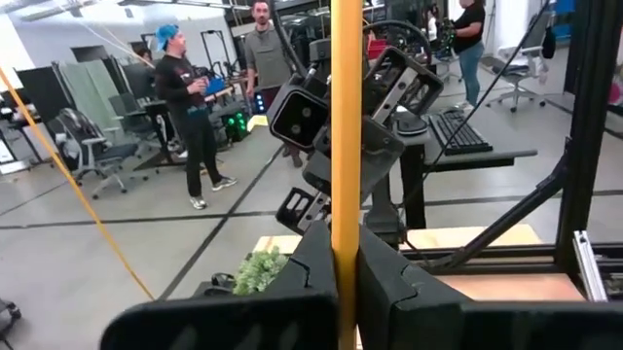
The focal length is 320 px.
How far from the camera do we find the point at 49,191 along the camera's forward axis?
14.737ft

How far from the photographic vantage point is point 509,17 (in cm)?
438.3

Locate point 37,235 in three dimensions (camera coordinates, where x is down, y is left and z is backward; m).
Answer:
(0.615, 2.952, -3.326)

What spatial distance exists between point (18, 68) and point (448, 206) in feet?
19.237

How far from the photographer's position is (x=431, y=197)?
2.659 m

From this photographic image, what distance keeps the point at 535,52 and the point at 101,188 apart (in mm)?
6038

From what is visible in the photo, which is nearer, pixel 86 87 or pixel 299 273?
pixel 299 273

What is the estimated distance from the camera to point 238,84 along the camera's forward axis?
5.574 metres

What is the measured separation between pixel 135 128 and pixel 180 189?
140.6 centimetres

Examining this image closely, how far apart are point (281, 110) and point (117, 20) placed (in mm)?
5926

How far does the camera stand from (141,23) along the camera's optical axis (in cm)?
493.9

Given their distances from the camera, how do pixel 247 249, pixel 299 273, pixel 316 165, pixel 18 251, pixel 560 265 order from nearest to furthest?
pixel 299 273, pixel 316 165, pixel 560 265, pixel 247 249, pixel 18 251

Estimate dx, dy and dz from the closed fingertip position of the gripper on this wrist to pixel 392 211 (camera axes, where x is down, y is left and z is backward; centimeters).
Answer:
(5.2, -15.9, -56.7)

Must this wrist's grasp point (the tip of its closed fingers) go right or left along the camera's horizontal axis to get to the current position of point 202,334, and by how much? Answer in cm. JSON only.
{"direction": "left", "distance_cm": 2.3}

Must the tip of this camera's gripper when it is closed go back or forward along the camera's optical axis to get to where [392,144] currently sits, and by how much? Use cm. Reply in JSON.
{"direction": "forward", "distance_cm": 14.4}

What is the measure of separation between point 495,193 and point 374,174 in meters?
2.728

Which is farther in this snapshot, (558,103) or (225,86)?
(225,86)

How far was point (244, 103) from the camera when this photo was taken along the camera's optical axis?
19.112 ft

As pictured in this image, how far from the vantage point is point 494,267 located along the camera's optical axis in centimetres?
68.2

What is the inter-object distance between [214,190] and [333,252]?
3.780 meters

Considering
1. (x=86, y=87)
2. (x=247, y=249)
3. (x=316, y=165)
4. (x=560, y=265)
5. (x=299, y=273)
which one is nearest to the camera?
(x=299, y=273)

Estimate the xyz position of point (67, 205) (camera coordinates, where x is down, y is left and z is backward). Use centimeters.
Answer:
(34.4, 308.7, -390.4)

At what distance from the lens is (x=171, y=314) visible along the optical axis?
0.115 feet

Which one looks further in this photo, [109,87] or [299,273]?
[109,87]

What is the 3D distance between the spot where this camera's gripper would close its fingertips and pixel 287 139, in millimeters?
188

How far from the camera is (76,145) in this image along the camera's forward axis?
3954mm

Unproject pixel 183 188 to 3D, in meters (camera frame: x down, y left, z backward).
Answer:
(0.123, 1.621, -3.903)
